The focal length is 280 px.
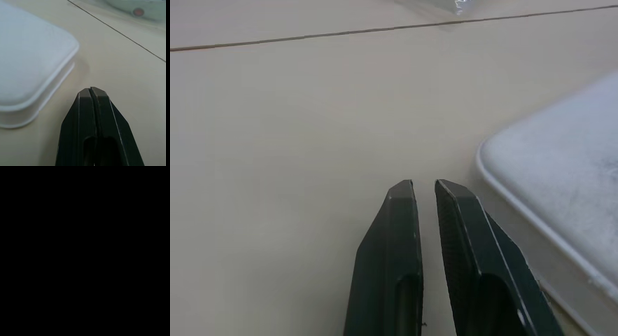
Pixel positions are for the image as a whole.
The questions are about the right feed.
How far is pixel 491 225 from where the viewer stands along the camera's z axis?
67mm

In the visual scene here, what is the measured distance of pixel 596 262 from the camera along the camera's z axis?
0.246ft

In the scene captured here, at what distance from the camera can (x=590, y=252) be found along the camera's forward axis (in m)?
0.077

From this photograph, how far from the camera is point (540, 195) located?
0.089m

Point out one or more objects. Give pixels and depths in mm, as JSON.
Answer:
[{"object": "case", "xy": [561, 209], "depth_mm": 85}]

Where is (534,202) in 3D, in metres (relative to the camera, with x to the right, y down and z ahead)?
(0.045, 0.011, 0.088)

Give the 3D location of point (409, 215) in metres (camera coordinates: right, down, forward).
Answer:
(0.004, 0.012, 0.069)

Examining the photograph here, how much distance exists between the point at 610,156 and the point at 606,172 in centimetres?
1.0

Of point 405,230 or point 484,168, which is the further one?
point 484,168

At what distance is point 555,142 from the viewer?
0.107 m

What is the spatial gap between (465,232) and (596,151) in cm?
7.5

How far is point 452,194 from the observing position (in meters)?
0.078

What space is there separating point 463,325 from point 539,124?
3.40 inches

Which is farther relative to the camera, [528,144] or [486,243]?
[528,144]

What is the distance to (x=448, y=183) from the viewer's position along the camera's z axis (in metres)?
0.089

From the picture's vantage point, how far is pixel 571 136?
11.0cm

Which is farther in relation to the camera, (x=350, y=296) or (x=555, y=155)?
(x=555, y=155)

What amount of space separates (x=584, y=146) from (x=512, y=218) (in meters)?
0.044
